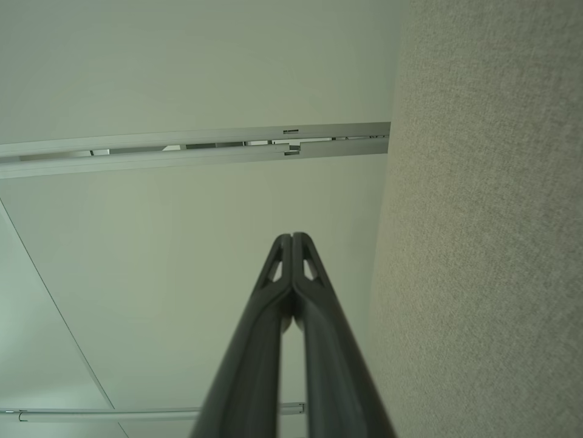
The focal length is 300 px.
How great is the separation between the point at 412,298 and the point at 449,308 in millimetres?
64

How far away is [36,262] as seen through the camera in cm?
72.3

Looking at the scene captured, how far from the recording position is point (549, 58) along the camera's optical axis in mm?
138

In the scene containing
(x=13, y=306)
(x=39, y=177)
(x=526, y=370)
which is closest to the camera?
(x=526, y=370)

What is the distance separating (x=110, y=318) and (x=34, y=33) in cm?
69.5

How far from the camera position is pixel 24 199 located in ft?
2.159

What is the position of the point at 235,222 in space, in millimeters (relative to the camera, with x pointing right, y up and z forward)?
(-136, -8, 723)

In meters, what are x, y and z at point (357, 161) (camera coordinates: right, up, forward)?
(0.150, 0.129, 0.678)

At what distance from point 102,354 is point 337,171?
86.9 cm

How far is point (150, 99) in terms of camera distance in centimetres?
59.7

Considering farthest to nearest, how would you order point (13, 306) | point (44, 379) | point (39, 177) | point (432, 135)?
1. point (44, 379)
2. point (13, 306)
3. point (39, 177)
4. point (432, 135)

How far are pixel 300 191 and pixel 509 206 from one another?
546mm

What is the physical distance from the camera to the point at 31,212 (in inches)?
26.42

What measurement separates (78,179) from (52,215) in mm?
121

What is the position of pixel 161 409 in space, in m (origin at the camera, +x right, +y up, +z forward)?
(-0.448, -0.655, 1.002)

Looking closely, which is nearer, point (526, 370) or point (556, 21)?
point (556, 21)

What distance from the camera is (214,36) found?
0.554 meters

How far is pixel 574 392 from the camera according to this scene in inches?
5.17

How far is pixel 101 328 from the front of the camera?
2.722ft

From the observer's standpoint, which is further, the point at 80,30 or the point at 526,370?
the point at 80,30

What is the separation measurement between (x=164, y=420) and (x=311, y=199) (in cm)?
91.8

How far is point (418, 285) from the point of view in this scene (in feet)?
0.908

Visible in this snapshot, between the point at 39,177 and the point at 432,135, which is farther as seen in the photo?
the point at 39,177
